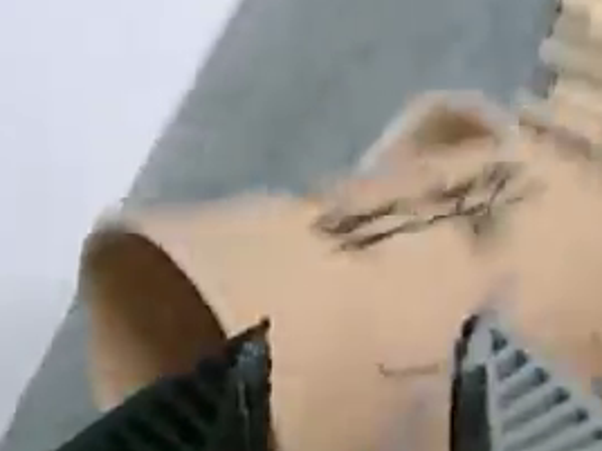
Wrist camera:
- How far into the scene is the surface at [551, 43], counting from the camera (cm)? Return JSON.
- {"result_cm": 37.3}
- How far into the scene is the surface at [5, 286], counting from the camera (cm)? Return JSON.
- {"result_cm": 45.3}
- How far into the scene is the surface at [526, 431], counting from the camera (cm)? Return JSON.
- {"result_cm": 10.5}
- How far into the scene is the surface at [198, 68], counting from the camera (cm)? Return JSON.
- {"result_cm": 48.2}
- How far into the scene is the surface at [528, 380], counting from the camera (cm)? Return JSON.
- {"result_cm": 11.4}
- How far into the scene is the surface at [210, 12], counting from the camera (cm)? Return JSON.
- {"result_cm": 47.4}
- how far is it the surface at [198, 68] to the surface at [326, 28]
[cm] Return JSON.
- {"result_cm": 7.8}
